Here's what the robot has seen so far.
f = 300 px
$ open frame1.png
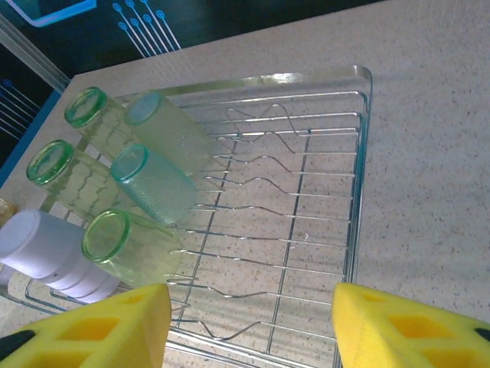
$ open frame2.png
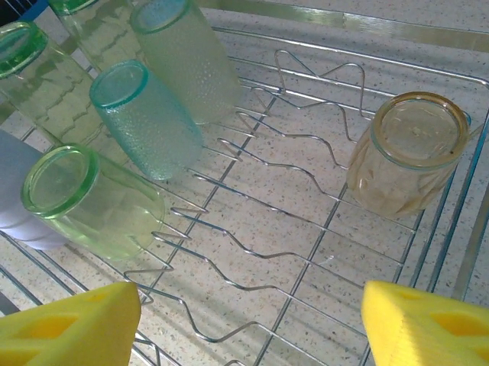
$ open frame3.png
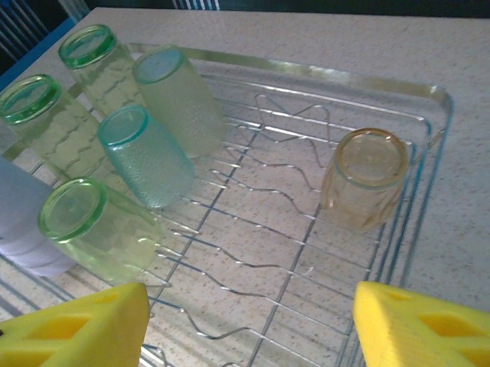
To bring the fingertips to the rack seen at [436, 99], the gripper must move 16 cm right, 3 cm up and 19 cm forward.
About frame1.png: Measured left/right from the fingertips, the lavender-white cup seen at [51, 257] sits 21 cm left.
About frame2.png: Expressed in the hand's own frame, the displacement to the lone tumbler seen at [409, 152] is 10 cm right, 1 cm up and 11 cm forward.
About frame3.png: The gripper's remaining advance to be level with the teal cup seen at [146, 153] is 20 cm.
